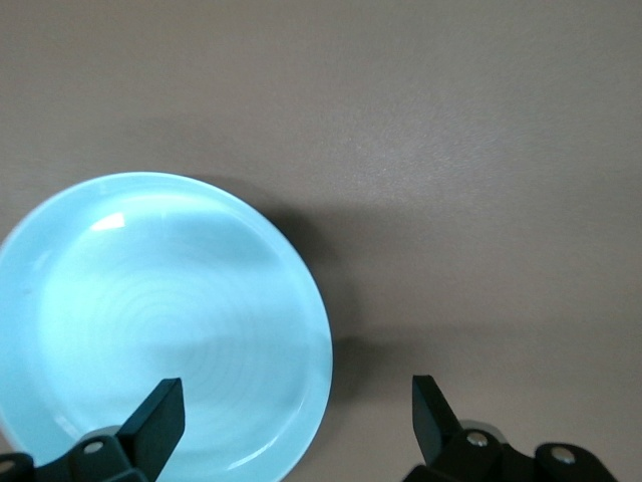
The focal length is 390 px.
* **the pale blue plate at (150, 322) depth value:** 213 mm.
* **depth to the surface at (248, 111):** 200 mm.
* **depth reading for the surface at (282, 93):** 198 mm.
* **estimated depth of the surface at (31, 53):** 201 mm.
